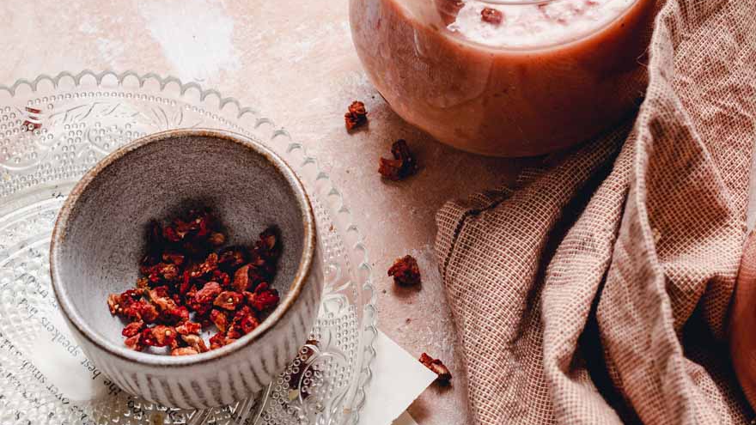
width of the small ceramic dish at (121, 244) in scene (centimeters): 7
the small ceramic dish at (121, 244) depth from viewpoint (centimeters): 65
